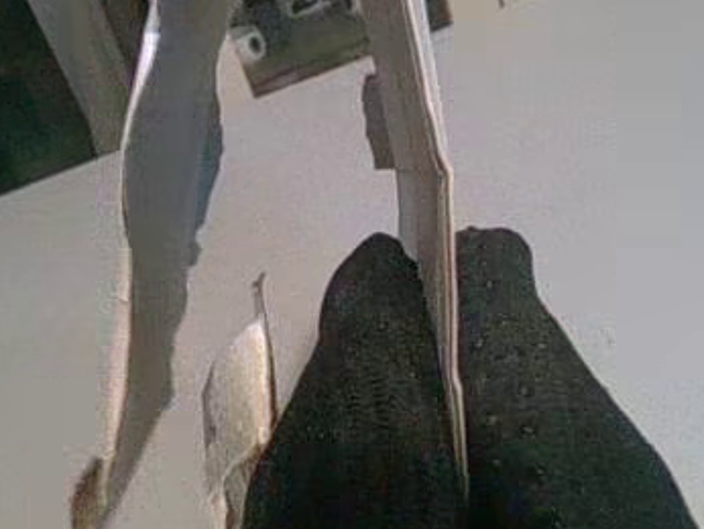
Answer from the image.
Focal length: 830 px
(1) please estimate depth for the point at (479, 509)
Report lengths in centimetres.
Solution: roughly 6.4 centimetres
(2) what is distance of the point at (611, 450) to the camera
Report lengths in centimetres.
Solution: roughly 6.3 centimetres
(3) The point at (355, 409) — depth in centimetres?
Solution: roughly 6.6 centimetres
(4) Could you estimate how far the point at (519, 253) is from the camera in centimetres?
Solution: roughly 8.6 centimetres
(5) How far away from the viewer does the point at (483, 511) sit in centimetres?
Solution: roughly 6.3 centimetres
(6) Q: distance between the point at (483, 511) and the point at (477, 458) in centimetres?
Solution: roughly 0.4 centimetres
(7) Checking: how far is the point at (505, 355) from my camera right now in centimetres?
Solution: roughly 7.0 centimetres
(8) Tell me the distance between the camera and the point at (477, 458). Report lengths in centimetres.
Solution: roughly 6.4 centimetres
